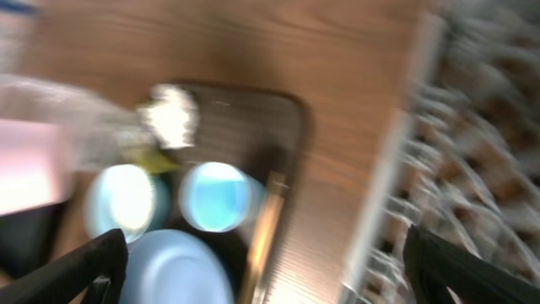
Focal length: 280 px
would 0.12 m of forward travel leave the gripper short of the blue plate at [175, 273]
Yes.
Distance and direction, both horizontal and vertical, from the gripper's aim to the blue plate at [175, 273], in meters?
Left by 0.138 m, then down by 0.260 m.
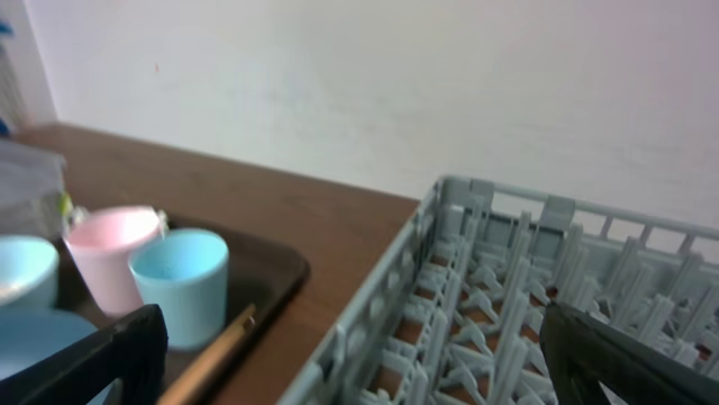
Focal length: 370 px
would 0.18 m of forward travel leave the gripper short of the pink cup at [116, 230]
Yes.
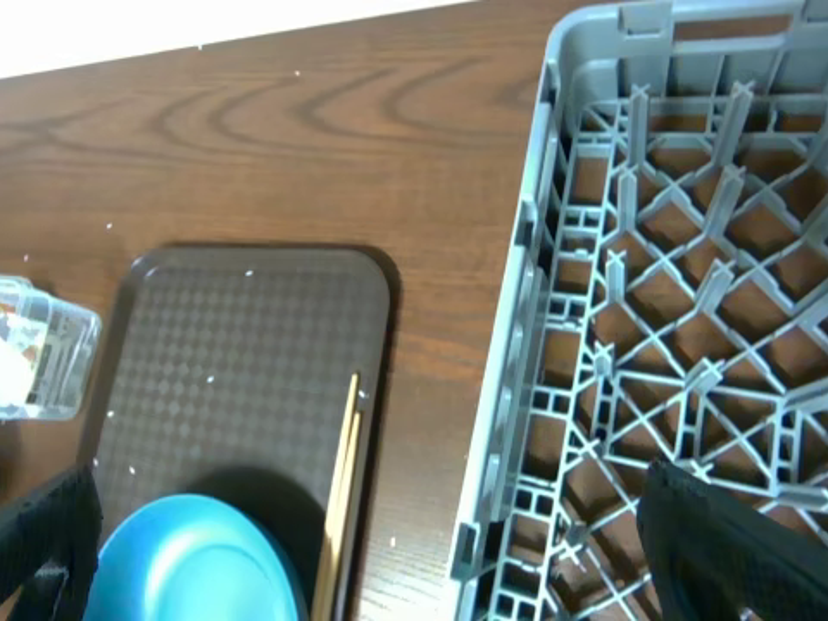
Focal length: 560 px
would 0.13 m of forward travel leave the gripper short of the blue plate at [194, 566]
Yes.
